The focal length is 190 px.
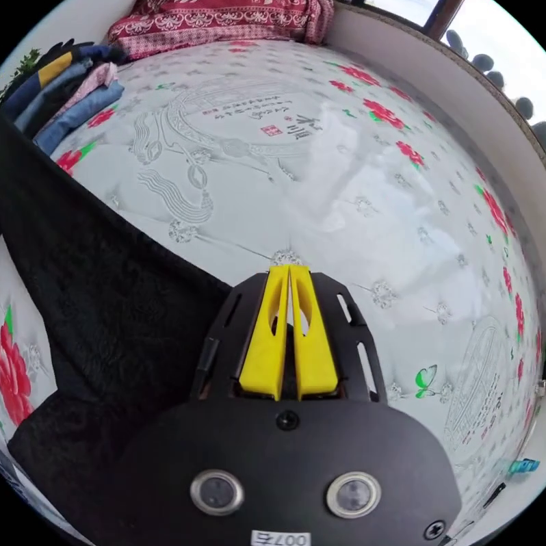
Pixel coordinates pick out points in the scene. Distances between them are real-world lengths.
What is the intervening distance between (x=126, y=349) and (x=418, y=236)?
0.350 metres

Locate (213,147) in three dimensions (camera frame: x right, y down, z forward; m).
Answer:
(-0.076, -0.157, 0.208)

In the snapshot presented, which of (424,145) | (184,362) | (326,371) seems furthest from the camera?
(424,145)

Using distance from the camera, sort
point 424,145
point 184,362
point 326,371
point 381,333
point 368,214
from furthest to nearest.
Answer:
point 424,145
point 368,214
point 381,333
point 184,362
point 326,371

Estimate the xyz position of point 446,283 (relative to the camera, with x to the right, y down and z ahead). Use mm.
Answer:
(239, 15, 201)

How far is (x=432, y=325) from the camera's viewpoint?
17.8 centimetres

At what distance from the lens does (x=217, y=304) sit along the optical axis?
0.505 feet

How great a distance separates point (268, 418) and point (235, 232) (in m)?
0.157

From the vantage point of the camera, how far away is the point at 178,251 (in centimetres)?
16.4

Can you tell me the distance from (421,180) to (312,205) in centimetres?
25.1

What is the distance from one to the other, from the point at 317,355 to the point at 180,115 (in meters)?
0.360

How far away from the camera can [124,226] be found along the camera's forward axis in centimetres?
15.4

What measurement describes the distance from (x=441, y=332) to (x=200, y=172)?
13.70 inches

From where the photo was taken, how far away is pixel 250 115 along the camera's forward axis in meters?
0.241

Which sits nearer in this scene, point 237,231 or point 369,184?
point 237,231

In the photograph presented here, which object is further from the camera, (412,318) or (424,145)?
(424,145)

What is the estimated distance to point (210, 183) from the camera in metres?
0.190

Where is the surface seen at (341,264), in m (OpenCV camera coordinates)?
(0.067, -0.008, 0.182)

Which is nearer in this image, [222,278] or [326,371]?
[326,371]

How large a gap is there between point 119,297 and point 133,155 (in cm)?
19.1

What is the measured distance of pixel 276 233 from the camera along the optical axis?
0.183 meters

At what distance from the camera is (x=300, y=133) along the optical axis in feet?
0.788

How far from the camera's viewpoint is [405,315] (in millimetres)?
177
